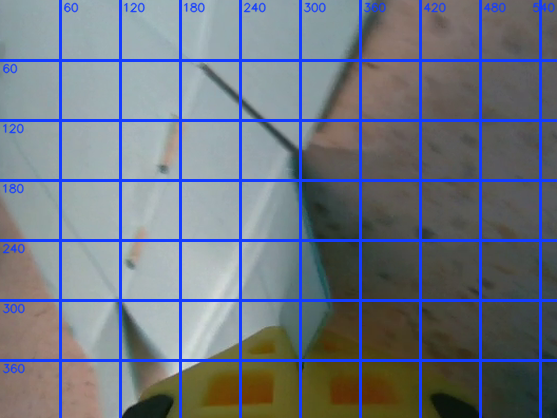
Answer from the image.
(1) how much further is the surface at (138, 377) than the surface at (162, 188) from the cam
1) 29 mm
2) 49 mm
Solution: 1
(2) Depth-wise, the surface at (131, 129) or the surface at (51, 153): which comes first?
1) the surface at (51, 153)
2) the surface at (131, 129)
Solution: 2
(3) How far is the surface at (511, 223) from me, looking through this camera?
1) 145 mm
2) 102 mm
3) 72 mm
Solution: 3
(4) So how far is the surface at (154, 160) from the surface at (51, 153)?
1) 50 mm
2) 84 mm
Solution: 2
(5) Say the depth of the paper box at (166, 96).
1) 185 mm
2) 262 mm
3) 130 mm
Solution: 3
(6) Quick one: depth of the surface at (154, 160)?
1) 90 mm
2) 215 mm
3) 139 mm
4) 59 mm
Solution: 3
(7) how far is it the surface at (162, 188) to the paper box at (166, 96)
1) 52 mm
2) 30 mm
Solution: 2
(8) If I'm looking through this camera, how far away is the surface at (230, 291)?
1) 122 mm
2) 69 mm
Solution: 1
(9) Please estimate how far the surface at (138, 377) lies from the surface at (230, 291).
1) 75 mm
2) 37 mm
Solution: 1
